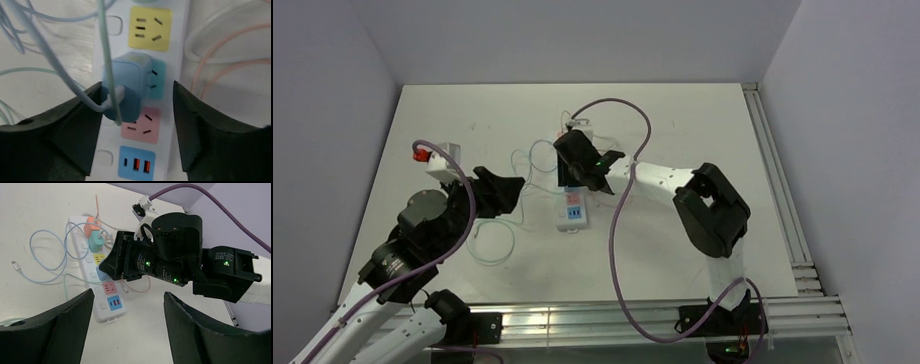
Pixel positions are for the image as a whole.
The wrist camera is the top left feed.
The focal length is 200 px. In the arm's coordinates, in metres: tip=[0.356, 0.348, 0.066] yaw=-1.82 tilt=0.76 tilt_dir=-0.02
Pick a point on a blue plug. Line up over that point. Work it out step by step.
Blue plug: at (130, 86)
Spot straight below the gripper: (138, 87)
Offset right in the image ≈ 0.000 m
Offset up in the image ≈ 0.005 m
Image right, in the arm's axes = (cos(yaw), sin(yaw)) = (cos(-1.82), sin(-1.82)) = (-0.247, -0.969)
Image up, in the arm's axes = (-sin(yaw), cos(yaw)) = (0.969, -0.247)
Move = offset right · image right + offset up · image up = 0.000 · (-0.247, -0.969) + 0.005 · (0.969, -0.247) = (0.005, -0.001) m
New position = tip + move = (0.356, 0.348) + (0.005, -0.001) = (0.361, 0.347) m
Distance to move = √(0.005² + (-0.001)²) = 0.005 m
Lined up before the move (within 0.02 m)? 0.005 < 0.02, so yes
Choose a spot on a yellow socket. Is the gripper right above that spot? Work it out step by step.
Yellow socket: at (151, 30)
Spot straight below the gripper: (138, 87)
Offset right in the image ≈ 0.004 m
Offset up in the image ≈ 0.042 m
Image right, in the arm's axes = (cos(yaw), sin(yaw)) = (cos(-1.82), sin(-1.82)) = (-0.247, -0.969)
Image up, in the arm's axes = (-sin(yaw), cos(yaw)) = (0.969, -0.247)
Move = offset right · image right + offset up · image up = 0.004 · (-0.247, -0.969) + 0.042 · (0.969, -0.247) = (0.040, -0.014) m
New position = tip + move = (0.356, 0.348) + (0.040, -0.014) = (0.396, 0.334) m
Distance to move = √(0.040² + (-0.014)²) = 0.042 m
Lined up (within 0.02 m)? 0.042 ≥ 0.02, so no
